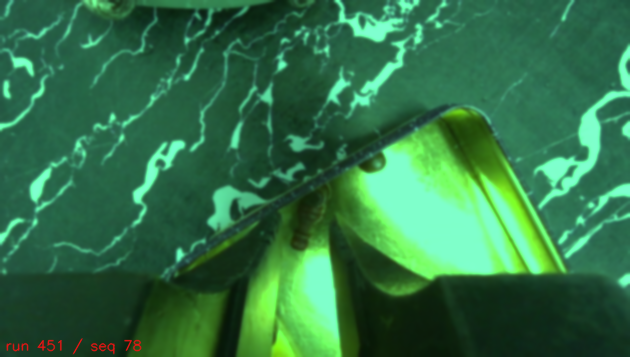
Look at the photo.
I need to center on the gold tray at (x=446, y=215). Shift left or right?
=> right
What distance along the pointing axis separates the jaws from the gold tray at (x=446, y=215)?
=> about 0.023 meters
